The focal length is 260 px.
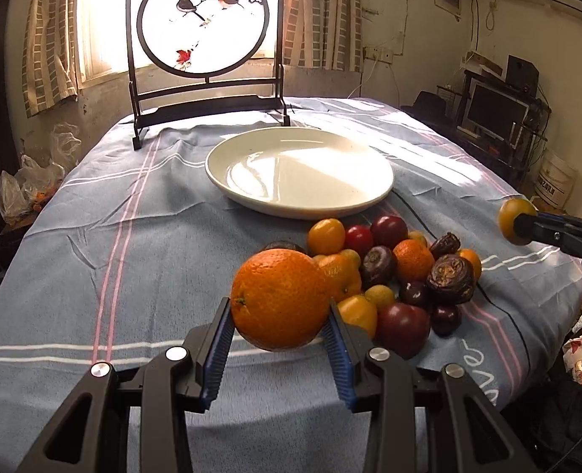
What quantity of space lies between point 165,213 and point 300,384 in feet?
0.795

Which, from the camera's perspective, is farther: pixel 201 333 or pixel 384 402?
pixel 201 333

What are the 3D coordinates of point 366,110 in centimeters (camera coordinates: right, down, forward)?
(25.1, -40.7, 75.0)

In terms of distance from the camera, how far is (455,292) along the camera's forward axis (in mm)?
168

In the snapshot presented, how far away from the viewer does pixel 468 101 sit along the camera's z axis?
1271 millimetres

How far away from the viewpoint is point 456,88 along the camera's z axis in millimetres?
1277

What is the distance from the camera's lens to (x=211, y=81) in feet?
1.650

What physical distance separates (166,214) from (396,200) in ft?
0.967

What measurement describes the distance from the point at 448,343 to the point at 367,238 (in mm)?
122

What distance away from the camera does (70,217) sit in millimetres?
261

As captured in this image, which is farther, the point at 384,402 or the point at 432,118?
the point at 432,118

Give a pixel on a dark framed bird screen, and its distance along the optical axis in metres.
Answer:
(204, 36), 0.424 metres

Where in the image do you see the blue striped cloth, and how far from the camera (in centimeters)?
(111, 238), 24.6 centimeters

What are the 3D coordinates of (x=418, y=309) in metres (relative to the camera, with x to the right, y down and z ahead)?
(0.092, 0.052, 0.167)

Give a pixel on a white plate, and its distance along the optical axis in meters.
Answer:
[377,175], 0.344 meters

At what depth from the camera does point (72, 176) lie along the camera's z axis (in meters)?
0.337

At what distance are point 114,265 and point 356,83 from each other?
1442 millimetres

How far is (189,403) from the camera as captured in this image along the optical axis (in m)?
0.059

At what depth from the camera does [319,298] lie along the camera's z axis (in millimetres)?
102
